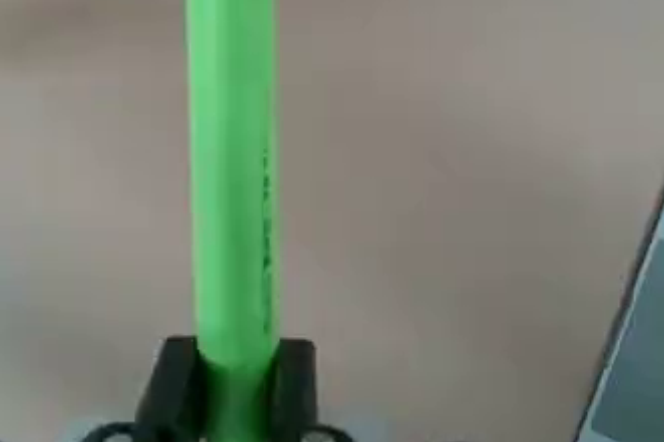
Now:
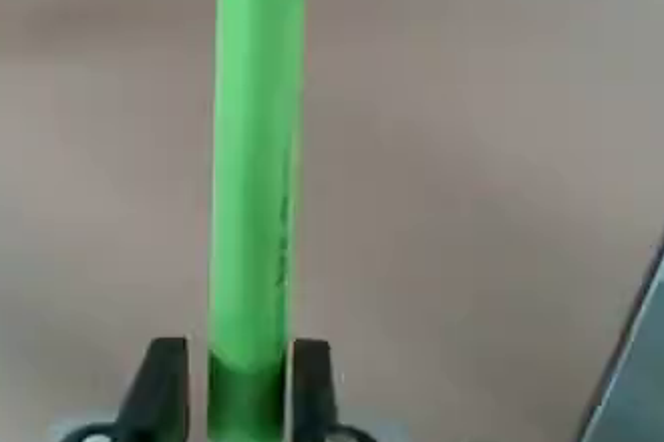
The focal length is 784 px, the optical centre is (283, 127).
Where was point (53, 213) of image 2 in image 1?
[49, 218]
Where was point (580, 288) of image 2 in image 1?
[580, 254]
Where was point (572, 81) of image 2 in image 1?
[558, 46]
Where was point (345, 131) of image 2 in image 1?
[334, 114]
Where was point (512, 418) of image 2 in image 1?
[520, 388]
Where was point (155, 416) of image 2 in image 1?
on the gripper
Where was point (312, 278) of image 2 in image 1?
[312, 263]
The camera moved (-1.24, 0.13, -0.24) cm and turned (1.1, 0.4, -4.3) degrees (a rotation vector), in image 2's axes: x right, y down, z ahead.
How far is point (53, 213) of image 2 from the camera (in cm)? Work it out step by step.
Same point in image 1: (49, 218)
Lens distortion: small
Corrected for the turn = (49, 218) rotated by (-1.1, -0.4, 4.3) degrees = (36, 215)
Parallax in x = 36 − 53 = -17 px
Pixels from centre = 36 − 283 = -247 px
Depth = (focal length × move right − pixels from centre × move ahead) / parallax = (784 × (-1.24) − (-247) × (-0.24)) / (-17) = (-972.16 − 59.28) / (-17) = -1031.44 / (-17) = 60.7 cm
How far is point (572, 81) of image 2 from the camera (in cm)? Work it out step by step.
Same point in image 1: (558, 46)
Lens distortion: small
Corrected for the turn = (558, 46) rotated by (-1.1, -0.4, 4.3) degrees = (556, 82)
Parallax in x = 556 − 572 = -16 px
Pixels from centre = 556 − 283 = 273 px
Depth = (focal length × move right − pixels from centre × move ahead) / parallax = (784 × (-1.24) − 273 × (-0.24)) / (-16) = (-972.16 − (-65.52)) / (-16) = -906.64 / (-16) = 56.7 cm
